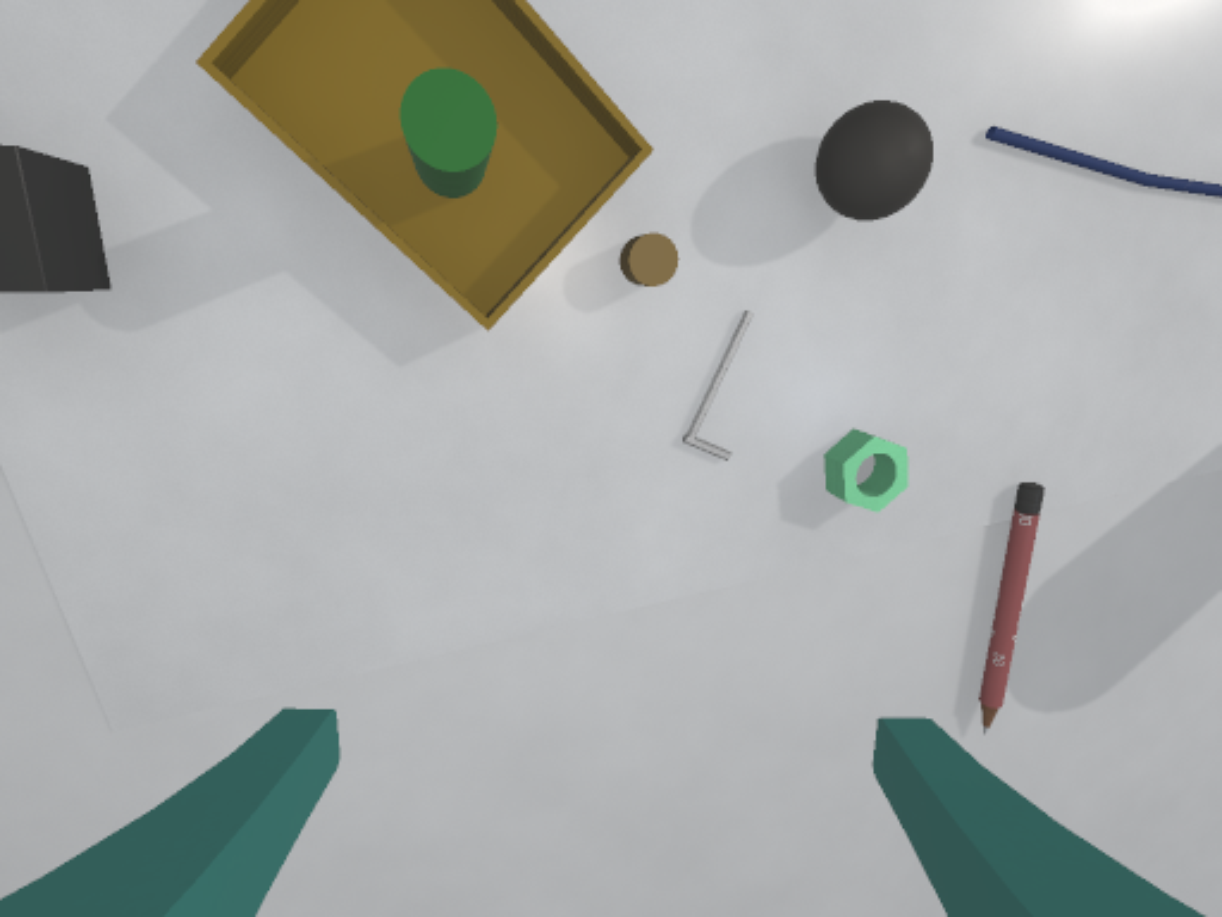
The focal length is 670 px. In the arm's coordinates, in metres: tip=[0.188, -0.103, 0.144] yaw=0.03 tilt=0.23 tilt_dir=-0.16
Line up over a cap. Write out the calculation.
Cap: at (650, 259)
Where the gripper would land: (516, 464)
Error right in the picture ≈ 0.041 m
Error up in the picture ≈ 0.067 m
Picture right, in the arm's axes = (cos(yaw), sin(yaw)) = (cos(0.03), sin(0.03)) = (1.000, 0.030)
Picture up, in the arm's axes = (-sin(yaw), cos(yaw)) = (-0.030, 1.000)
Move = error right · picture right + error up · picture up = 0.041 · (1.000, 0.030) + 0.067 · (-0.030, 1.000) = (0.039, 0.068) m
New position = tip + move = (0.188, -0.103) + (0.039, 0.068) = (0.227, -0.035) m
Length of the move = √(0.039² + 0.068²) = 0.078 m
Lined up before the move (within 0.02 m)? 0.078 ≥ 0.02, so no
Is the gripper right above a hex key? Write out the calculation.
Hex key: at (712, 392)
Where the gripper would land: (516, 464)
Error right in the picture ≈ 0.068 m
Error up in the picture ≈ 0.024 m
Picture right, in the arm's axes = (cos(yaw), sin(yaw)) = (cos(0.03), sin(0.03)) = (1.000, 0.030)
Picture up, in the arm's axes = (-sin(yaw), cos(yaw)) = (-0.030, 1.000)
Move = error right · picture right + error up · picture up = 0.068 · (1.000, 0.030) + 0.024 · (-0.030, 1.000) = (0.067, 0.026) m
New position = tip + move = (0.188, -0.103) + (0.067, 0.026) = (0.255, -0.077) m
Length of the move = √(0.067² + 0.026²) = 0.072 m
Lined up (within 0.02 m)? 0.072 ≥ 0.02, so no
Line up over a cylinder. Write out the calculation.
Cylinder: at (449, 130)
Where the gripper would land: (516, 464)
Error right in the picture ≈ -0.017 m
Error up in the picture ≈ 0.092 m
Picture right, in the arm's axes = (cos(yaw), sin(yaw)) = (cos(0.03), sin(0.03)) = (1.000, 0.030)
Picture up, in the arm's axes = (-sin(yaw), cos(yaw)) = (-0.030, 1.000)
Move = error right · picture right + error up · picture up = -0.017 · (1.000, 0.030) + 0.092 · (-0.030, 1.000) = (-0.020, 0.091) m
New position = tip + move = (0.188, -0.103) + (-0.020, 0.091) = (0.168, -0.012) m
Length of the move = √((-0.020)² + 0.091²) = 0.093 m
Lined up before the move (within 0.02 m)? 0.093 ≥ 0.02, so no
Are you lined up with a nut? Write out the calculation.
Nut: at (879, 478)
Where the gripper would land: (516, 464)
Error right in the picture ≈ 0.136 m
Error up in the picture ≈ -0.010 m
Picture right, in the arm's axes = (cos(yaw), sin(yaw)) = (cos(0.03), sin(0.03)) = (1.000, 0.030)
Picture up, in the arm's axes = (-sin(yaw), cos(yaw)) = (-0.030, 1.000)
Move = error right · picture right + error up · picture up = 0.136 · (1.000, 0.030) + (-0.010) · (-0.030, 1.000) = (0.136, -0.006) m
New position = tip + move = (0.188, -0.103) + (0.136, -0.006) = (0.324, -0.109) m
Length of the move = √(0.136² + (-0.006)²) = 0.136 m
Lined up (within 0.02 m)? 0.136 ≥ 0.02, so no
